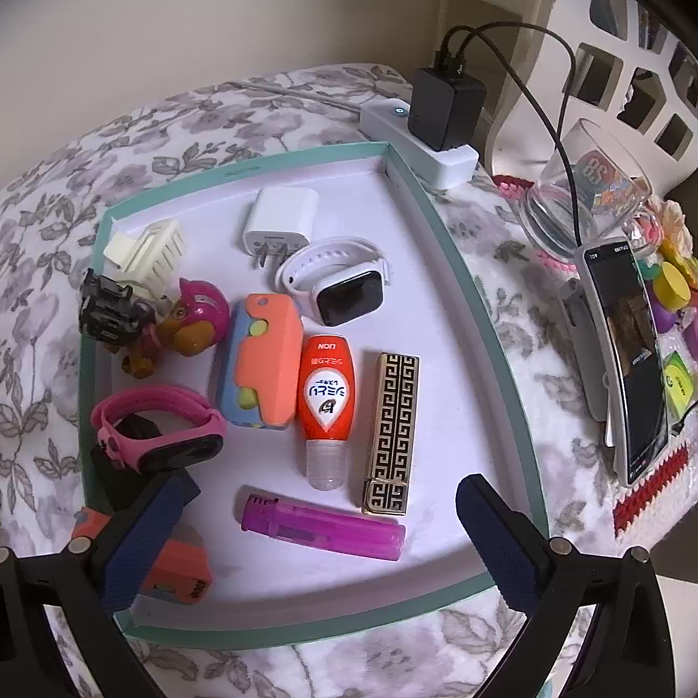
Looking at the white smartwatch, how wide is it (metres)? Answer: about 0.054 meters
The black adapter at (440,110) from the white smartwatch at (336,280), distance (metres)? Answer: about 0.165 meters
